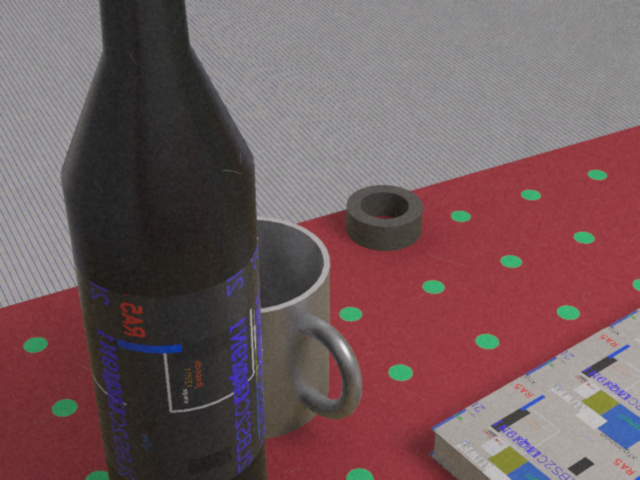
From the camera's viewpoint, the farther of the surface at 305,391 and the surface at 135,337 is the surface at 305,391.
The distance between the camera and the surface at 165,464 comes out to 47.2 cm.
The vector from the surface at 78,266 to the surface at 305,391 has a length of 16.7 cm.
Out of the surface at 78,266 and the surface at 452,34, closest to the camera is the surface at 78,266.
